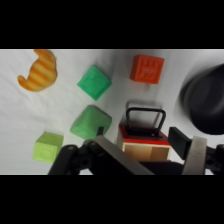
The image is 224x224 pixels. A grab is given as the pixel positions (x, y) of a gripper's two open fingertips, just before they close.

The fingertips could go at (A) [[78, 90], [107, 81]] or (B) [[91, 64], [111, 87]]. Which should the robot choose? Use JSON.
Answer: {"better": "B", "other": "finger_hits_object"}

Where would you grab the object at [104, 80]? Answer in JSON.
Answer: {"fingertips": [[83, 70], [107, 93]]}

